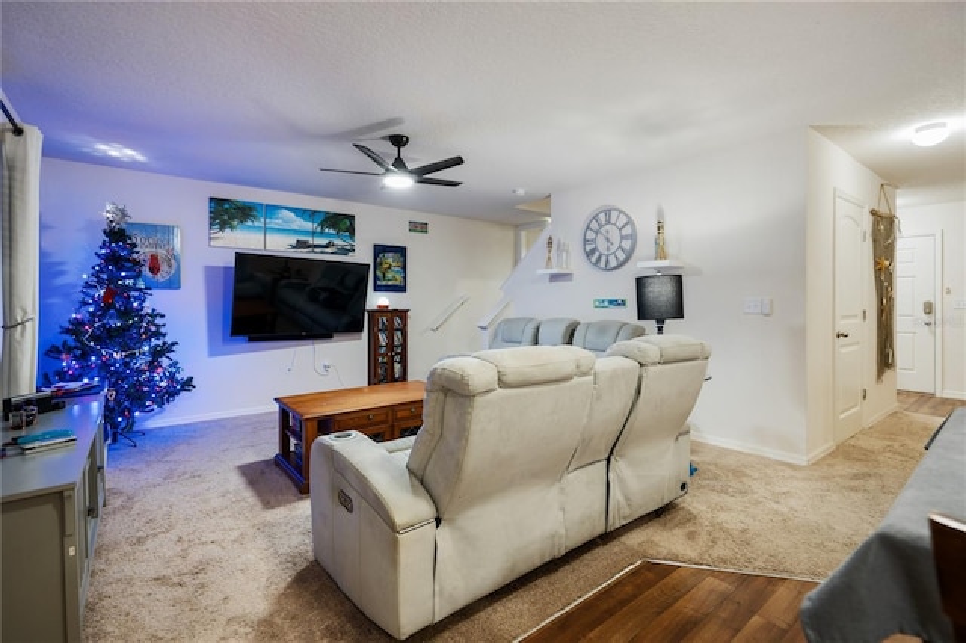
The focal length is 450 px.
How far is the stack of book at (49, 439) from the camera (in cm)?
176.9
